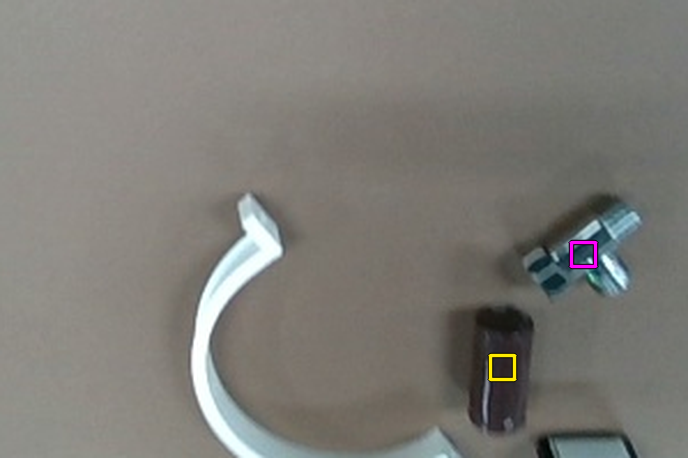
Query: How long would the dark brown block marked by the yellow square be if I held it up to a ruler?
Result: Judging from the image, the dark brown block marked by the yellow square is about 69 mm long.
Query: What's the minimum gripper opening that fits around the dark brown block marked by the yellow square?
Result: A gripper closing on the dark brown block marked by the yellow square needs an opening of about 29 mm.
